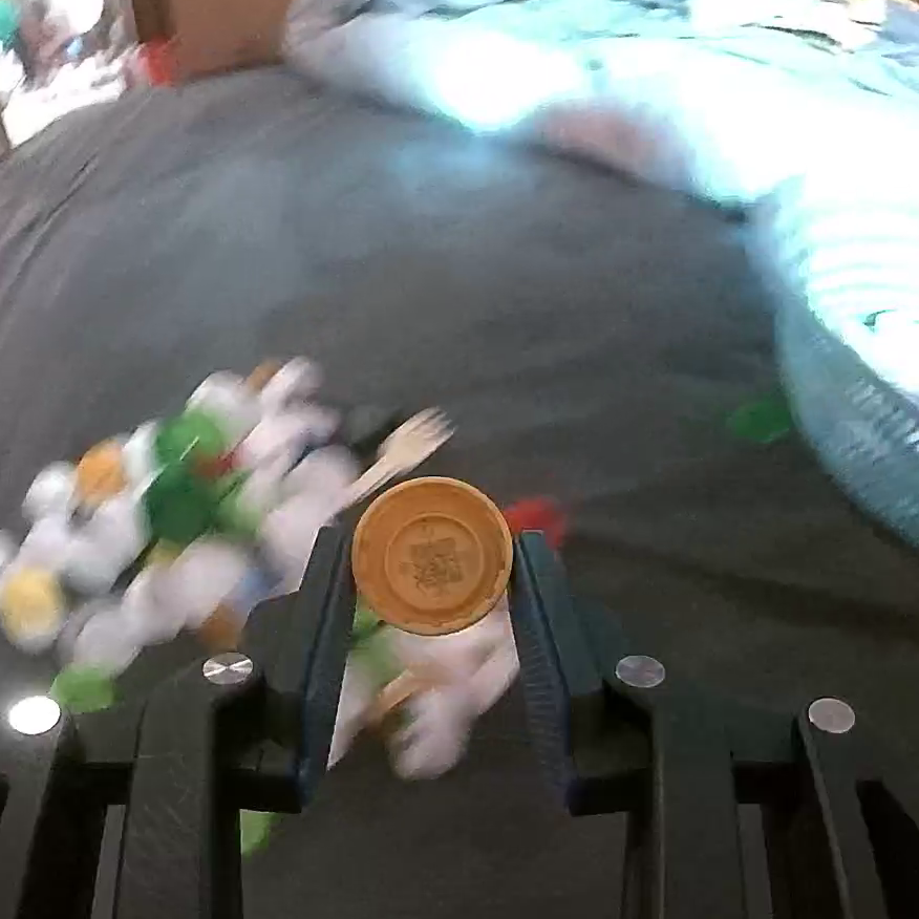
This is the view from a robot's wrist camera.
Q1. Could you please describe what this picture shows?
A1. A black gripper holds a round orange cap above a dark grey cloth, with a blurry pile of colourful small items and a fork nearby.

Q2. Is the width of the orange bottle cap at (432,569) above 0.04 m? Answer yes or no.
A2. No

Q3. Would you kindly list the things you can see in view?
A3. There is a black gripper, an orange cap, a fork, a pile of white, green, orange and yellow items, a red item, a dark grey cloth, a blue-grey container and a brown box-like object.

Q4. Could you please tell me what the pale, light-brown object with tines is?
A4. A fork, apparently wooden.

